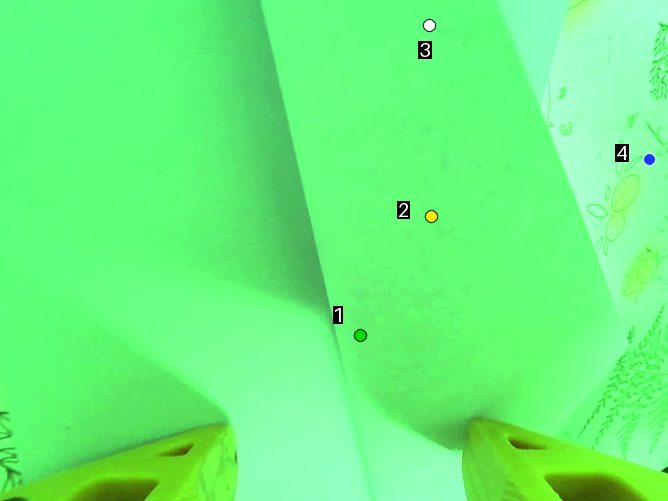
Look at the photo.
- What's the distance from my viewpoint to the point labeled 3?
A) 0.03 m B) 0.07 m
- B)
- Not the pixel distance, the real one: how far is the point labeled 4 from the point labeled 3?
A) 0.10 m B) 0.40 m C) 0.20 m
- A)
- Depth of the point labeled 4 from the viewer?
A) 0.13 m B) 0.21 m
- A)
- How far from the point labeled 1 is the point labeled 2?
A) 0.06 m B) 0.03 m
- B)
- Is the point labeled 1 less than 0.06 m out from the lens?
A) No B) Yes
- A)
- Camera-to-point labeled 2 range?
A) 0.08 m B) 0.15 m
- A)
